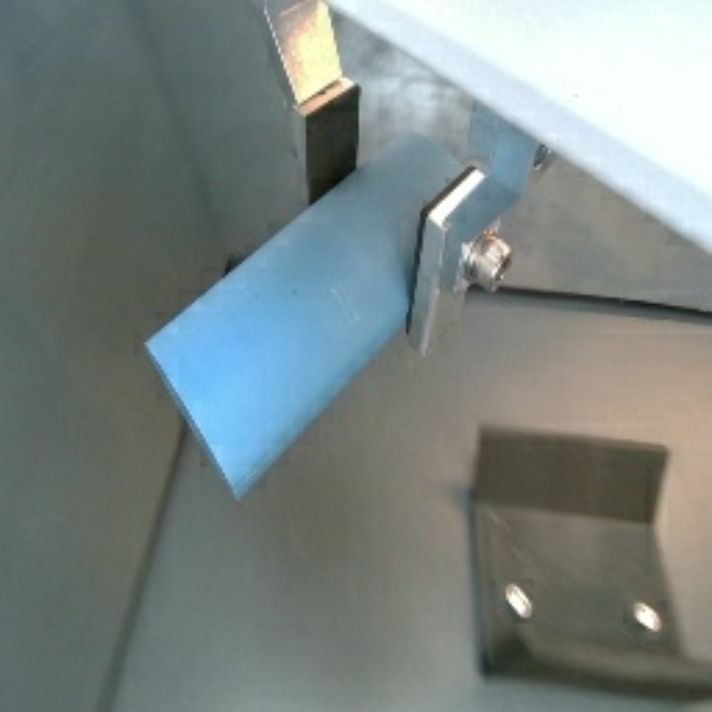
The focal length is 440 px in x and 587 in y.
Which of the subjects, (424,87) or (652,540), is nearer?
(652,540)

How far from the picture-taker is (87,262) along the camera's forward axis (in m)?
0.277

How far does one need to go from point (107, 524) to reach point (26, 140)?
0.600 ft

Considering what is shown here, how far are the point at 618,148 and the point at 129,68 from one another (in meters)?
0.377

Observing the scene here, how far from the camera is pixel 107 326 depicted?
279 millimetres

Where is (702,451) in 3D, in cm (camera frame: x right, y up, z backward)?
(25.9, -5.1, -31.4)

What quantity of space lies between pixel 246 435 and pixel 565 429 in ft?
0.914

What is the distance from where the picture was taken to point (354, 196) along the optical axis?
0.145 m

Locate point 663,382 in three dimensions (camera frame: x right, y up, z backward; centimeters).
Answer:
(24.9, -1.4, -34.0)

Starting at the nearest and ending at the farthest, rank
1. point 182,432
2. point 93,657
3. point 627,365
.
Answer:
1. point 93,657
2. point 182,432
3. point 627,365

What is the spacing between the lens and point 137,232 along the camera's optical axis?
311 millimetres

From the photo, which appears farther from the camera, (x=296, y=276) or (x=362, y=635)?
(x=362, y=635)

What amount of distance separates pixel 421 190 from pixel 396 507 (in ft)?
0.614

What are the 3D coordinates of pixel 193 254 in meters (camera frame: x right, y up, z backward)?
(-0.123, 0.063, -0.347)

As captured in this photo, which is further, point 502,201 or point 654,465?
point 654,465

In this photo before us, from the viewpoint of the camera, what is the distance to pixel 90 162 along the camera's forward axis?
294 millimetres

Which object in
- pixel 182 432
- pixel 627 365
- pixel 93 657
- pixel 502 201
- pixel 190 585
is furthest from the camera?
pixel 627 365

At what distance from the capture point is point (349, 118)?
0.149m

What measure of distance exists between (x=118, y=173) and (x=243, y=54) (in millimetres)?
127

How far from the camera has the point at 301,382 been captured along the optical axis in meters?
0.124

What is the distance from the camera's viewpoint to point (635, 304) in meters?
0.372

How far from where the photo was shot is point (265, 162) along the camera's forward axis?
36.5 centimetres

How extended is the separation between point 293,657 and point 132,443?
0.141 metres
